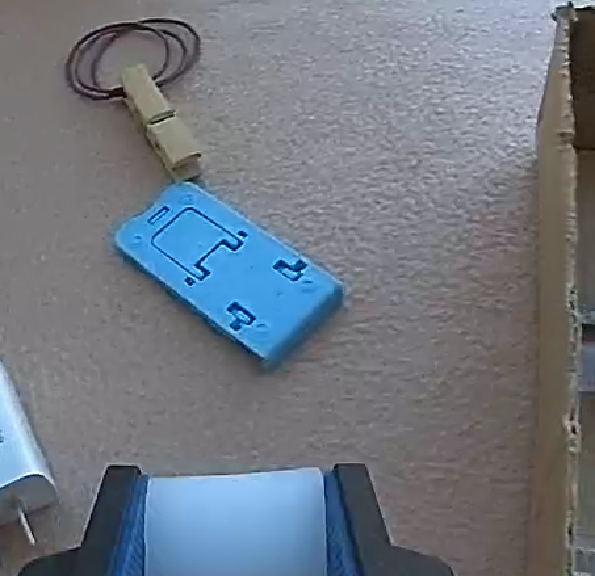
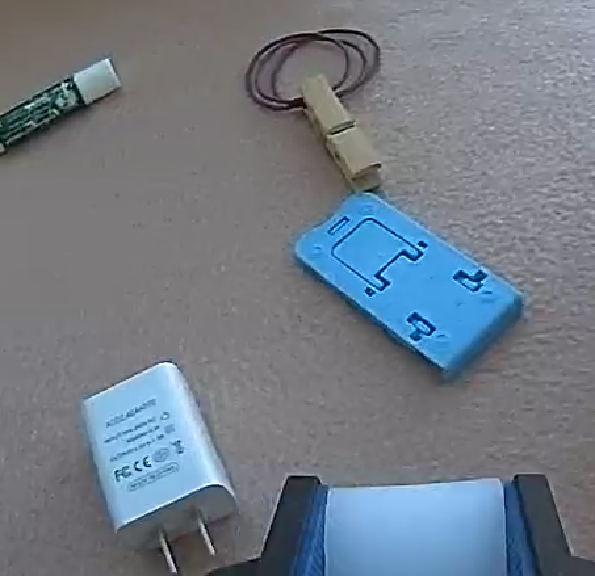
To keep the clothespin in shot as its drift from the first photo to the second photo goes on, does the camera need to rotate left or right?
right
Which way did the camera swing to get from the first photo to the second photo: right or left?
left
